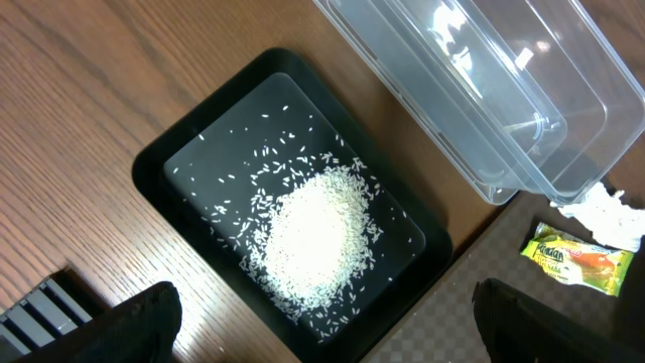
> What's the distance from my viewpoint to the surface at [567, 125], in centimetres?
In this image, the depth of the surface at [567, 125] is roughly 35.7 centimetres.
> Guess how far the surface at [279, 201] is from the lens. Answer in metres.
The surface at [279, 201] sits 0.335 metres from the camera.
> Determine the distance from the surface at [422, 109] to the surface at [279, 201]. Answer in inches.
The 3D distance between the surface at [422, 109] and the surface at [279, 201] comes to 7.2 inches.
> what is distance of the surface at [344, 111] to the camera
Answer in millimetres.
Seen from the camera, the surface at [344, 111] lies at a depth of 335 millimetres.
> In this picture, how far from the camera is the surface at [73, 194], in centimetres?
In this image, the depth of the surface at [73, 194] is roughly 31.0 centimetres.
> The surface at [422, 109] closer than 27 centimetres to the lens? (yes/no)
no
